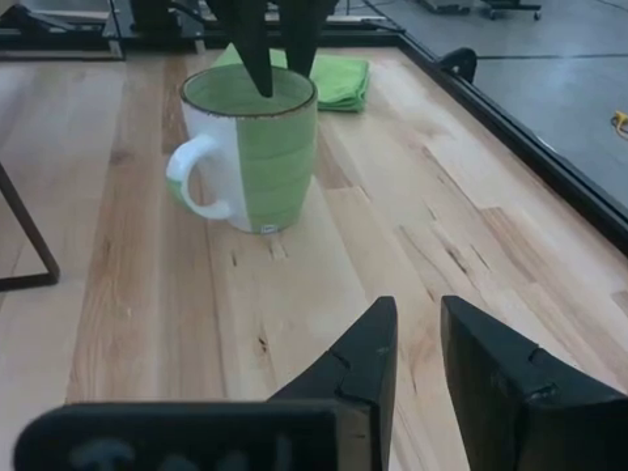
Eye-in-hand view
So is the green mug located at (x=249, y=148) closer to the fingertips, or the dark shelf leg located at (x=25, y=281)? Reply in plain English. -> I'd say the green mug.
